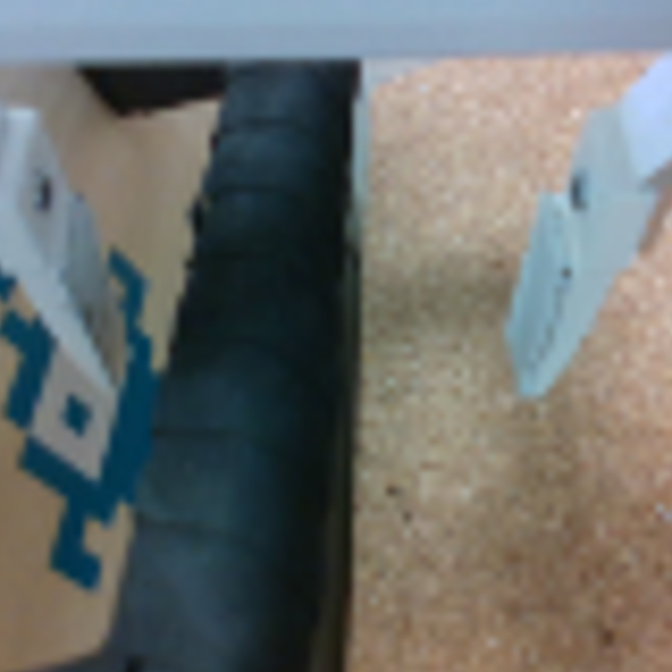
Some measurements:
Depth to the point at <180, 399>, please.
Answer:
Roughly 0.148 meters.
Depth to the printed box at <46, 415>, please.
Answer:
Roughly 0.210 meters.
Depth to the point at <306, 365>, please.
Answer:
Roughly 0.152 meters.
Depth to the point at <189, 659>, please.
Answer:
Roughly 0.122 meters.
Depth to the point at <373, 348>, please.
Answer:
Roughly 0.341 meters.
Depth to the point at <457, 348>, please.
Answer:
Roughly 0.326 meters.
